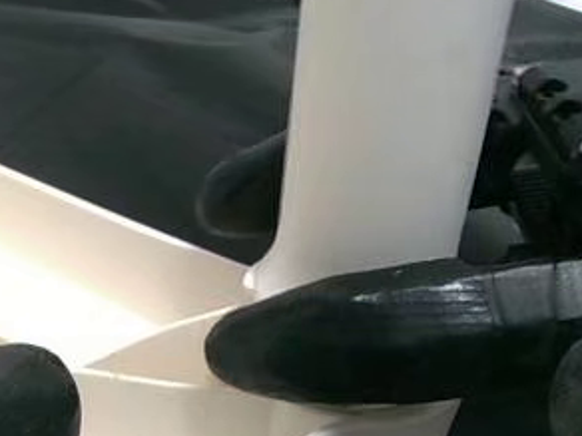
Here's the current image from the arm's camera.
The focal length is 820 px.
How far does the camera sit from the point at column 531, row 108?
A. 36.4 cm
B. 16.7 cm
B
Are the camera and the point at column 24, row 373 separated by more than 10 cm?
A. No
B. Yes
A
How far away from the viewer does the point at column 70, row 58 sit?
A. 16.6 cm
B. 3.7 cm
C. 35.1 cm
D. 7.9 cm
C
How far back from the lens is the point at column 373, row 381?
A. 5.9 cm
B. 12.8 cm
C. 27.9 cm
B
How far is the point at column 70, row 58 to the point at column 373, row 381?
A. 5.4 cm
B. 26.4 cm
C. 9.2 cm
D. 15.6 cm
B
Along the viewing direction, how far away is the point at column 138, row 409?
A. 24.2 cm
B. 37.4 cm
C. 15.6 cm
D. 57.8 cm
C
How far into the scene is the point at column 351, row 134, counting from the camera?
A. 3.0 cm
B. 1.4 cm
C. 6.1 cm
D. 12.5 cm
D
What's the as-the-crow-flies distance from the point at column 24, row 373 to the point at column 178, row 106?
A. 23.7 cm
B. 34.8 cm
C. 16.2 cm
A
